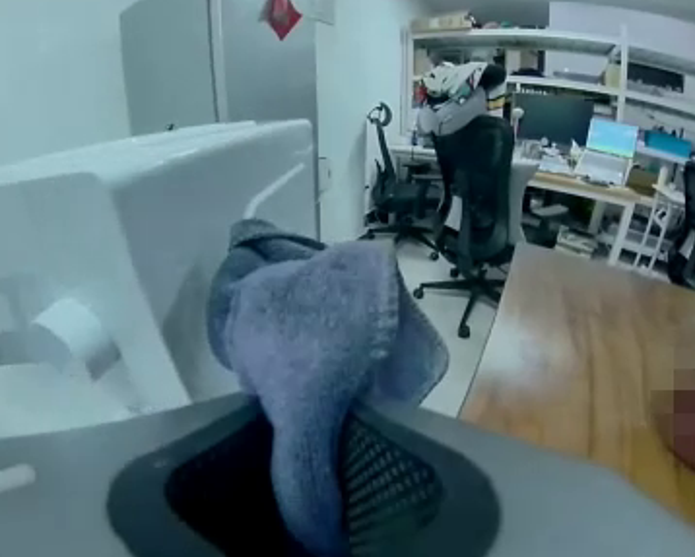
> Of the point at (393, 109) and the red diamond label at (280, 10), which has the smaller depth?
the red diamond label at (280, 10)
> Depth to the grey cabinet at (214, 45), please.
about 0.57 metres
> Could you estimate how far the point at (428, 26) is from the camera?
about 2.18 metres
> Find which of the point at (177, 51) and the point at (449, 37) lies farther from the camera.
the point at (449, 37)
